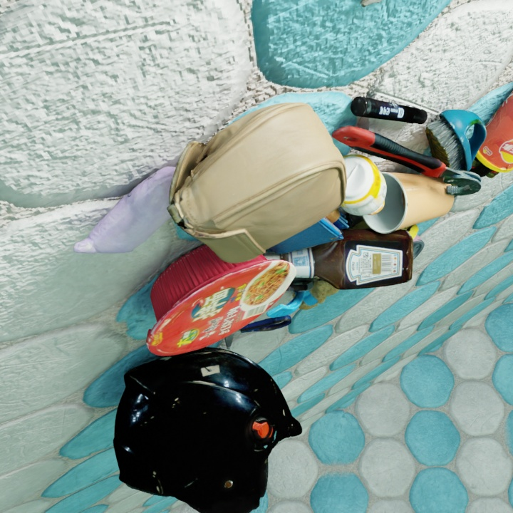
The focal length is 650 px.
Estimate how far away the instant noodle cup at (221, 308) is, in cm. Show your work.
Edge pixels: (148, 348), (294, 265)
Real span across the line of sight: about 20.0 cm
Apparent span = sqrt((294 - 148)^2 + (348 - 265)^2) = 168 px
Depth = focal length * real span / apparent span = 650 * 20.0 / 168 = 77.4 cm
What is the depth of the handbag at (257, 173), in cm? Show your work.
Edge pixels: (175, 223), (329, 133)
Real span across the line of sight: about 15.9 cm
Apparent span = sqrt((329 - 175)^2 + (223 - 133)^2) = 178 px
Depth = focal length * real span / apparent span = 650 * 15.9 / 178 = 58.1 cm
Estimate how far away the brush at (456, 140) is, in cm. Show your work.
Edge pixels: (456, 109), (456, 169)
Real span across the line of sight: about 7.6 cm
Apparent span = 169 - 109 = 60 px
Depth = focal length * real span / apparent span = 650 * 7.6 / 60 = 82.3 cm
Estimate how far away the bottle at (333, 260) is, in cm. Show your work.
Edge pixels: (269, 257), (413, 257)
Real span across the line of sight: about 19.0 cm
Apparent span = 413 - 269 = 144 px
Depth = focal length * real span / apparent span = 650 * 19.0 / 144 = 85.8 cm
